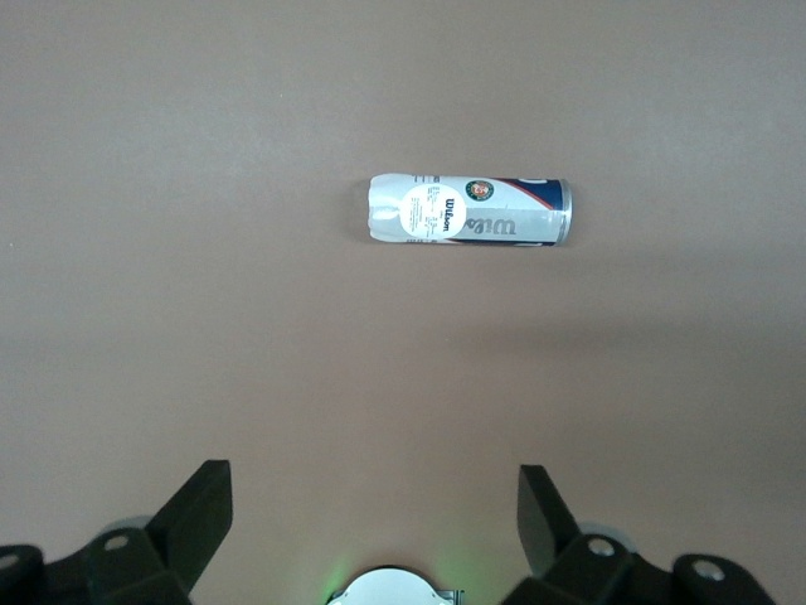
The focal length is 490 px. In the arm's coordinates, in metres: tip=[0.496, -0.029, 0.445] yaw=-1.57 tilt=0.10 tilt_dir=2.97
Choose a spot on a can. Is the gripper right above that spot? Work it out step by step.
Can: at (416, 208)
Where the gripper would land: (405, 288)
Offset right in the image ≈ 0.015 m
Offset up in the image ≈ 0.097 m
Image right, in the arm's axes = (cos(yaw), sin(yaw)) = (cos(-1.57), sin(-1.57)) = (0.001, -1.000)
Image up, in the arm's axes = (-sin(yaw), cos(yaw)) = (1.000, 0.001)
Move = offset right × image right + offset up × image up = 0.015 × (0.001, -1.000) + 0.097 × (1.000, 0.001) = (0.097, -0.015) m
Goal = tip + move = (0.496, -0.029) + (0.097, -0.015) = (0.593, -0.044) m
Length of the move = √(0.097² + (-0.015)²) = 0.098 m
Lined up (within 0.02 m)? 0.098 ≥ 0.02, so no
